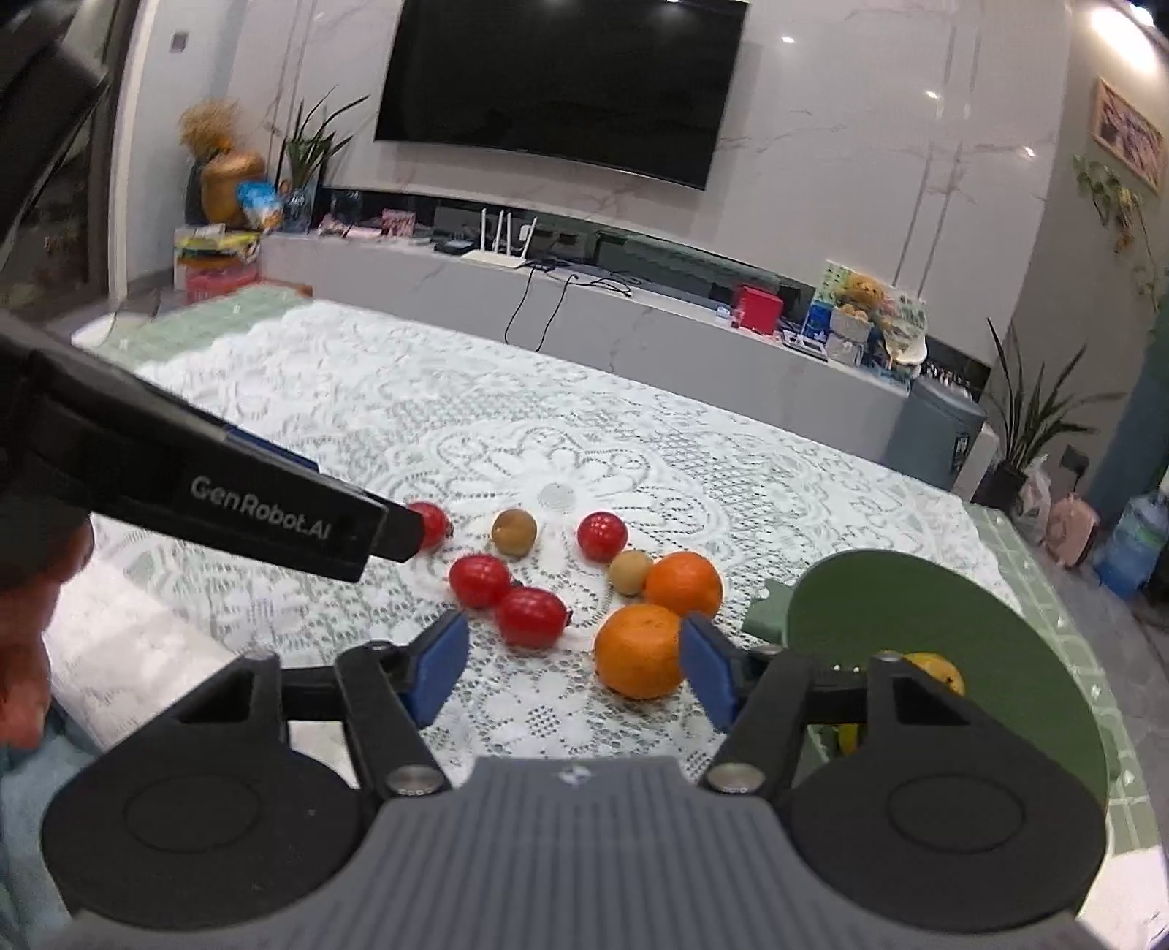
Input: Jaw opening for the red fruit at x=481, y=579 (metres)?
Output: About 0.030 m.
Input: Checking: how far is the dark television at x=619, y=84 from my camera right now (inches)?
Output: About 54.0 in.
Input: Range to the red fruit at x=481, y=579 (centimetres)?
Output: About 26.9 cm.
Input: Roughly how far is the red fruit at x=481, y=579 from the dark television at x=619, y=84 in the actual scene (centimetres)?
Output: About 173.2 cm.
